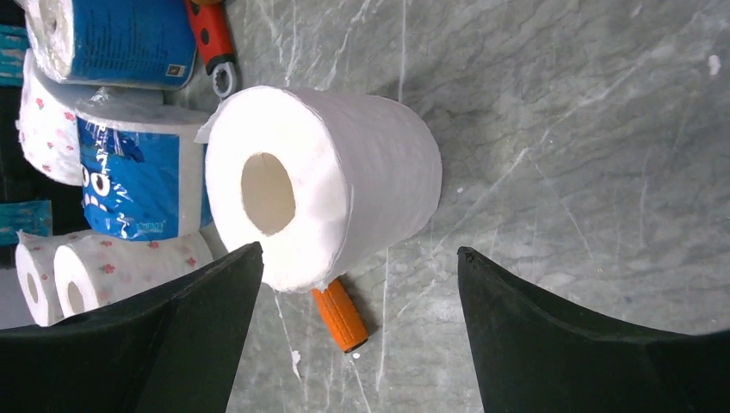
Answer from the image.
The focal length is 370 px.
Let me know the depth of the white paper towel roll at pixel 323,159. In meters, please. approx. 0.160 meters
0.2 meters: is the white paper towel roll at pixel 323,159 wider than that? no
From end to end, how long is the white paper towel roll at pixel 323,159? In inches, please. approx. 5.4 inches
